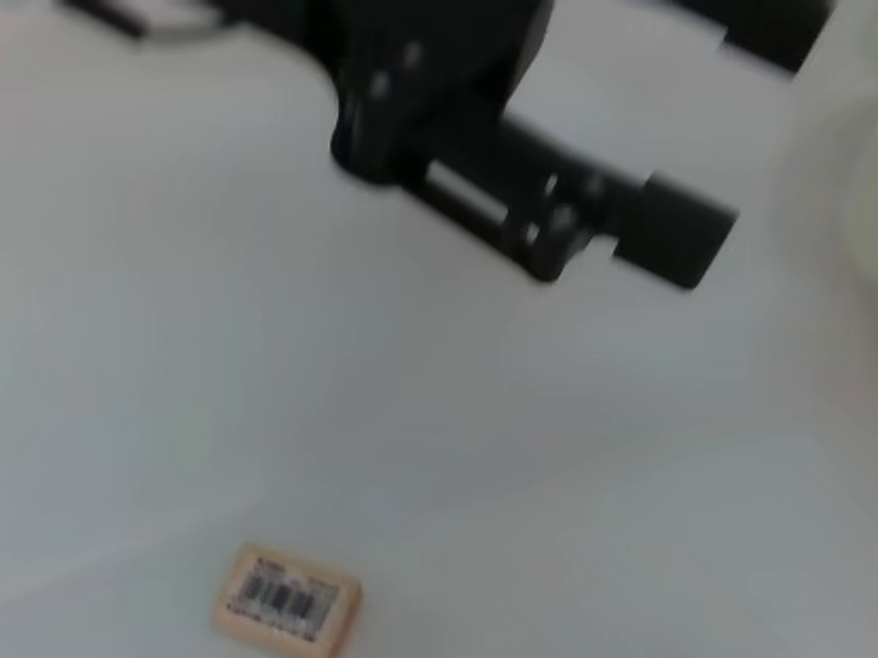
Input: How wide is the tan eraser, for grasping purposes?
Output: roughly 1.3 in
